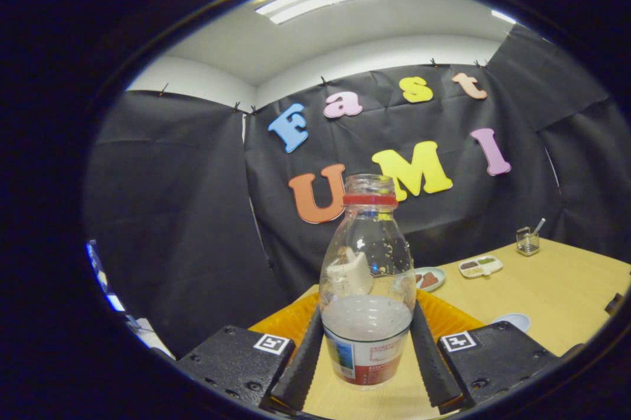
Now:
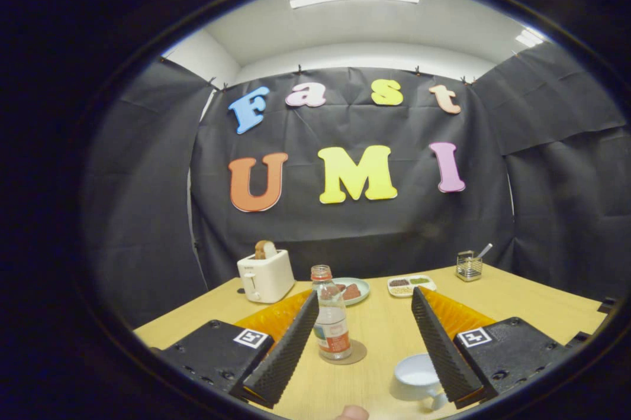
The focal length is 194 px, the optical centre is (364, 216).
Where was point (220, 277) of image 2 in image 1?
[299, 286]
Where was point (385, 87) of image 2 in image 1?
[412, 84]
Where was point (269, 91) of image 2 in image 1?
[303, 107]
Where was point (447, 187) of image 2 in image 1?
[496, 170]
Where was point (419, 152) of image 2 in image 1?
[463, 141]
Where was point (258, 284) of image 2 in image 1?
[347, 286]
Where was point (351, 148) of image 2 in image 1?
[400, 148]
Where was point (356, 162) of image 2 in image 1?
[408, 161]
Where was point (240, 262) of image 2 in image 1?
[328, 270]
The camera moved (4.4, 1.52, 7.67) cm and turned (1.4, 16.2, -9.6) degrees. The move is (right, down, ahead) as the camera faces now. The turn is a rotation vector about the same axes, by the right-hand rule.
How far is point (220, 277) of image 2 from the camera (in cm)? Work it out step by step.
Match in image 1: (299, 286)
Lens distortion: too large to triangulate
Depth ≈ 72.5 cm
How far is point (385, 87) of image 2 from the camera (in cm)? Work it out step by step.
Match in image 1: (412, 84)
Lens distortion: too large to triangulate
Depth ≈ 88.5 cm
